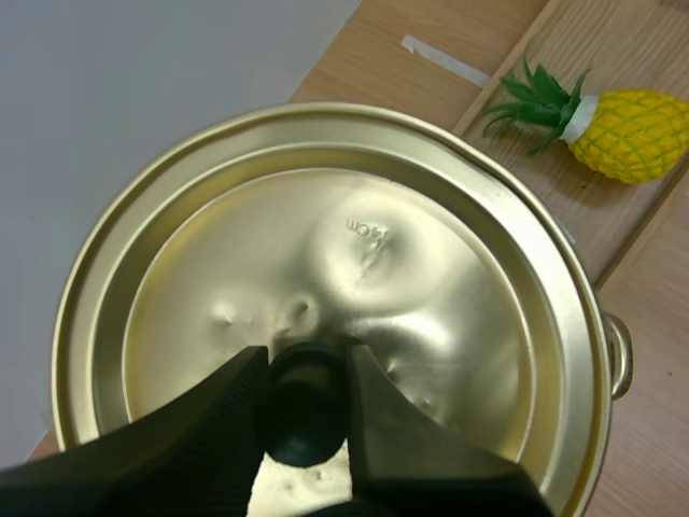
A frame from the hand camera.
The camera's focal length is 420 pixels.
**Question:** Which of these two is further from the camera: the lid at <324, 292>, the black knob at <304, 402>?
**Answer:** I'd go with the lid.

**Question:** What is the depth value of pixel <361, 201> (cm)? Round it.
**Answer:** Roughly 13 cm.

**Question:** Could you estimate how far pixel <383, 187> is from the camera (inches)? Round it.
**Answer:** I'd estimate 5 in.

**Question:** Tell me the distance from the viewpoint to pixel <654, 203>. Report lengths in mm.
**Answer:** Close to 303 mm.

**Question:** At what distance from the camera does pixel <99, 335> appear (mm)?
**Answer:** Depth: 138 mm.

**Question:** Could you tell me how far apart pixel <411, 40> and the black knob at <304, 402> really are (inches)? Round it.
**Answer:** Roughly 14 in in a straight line.

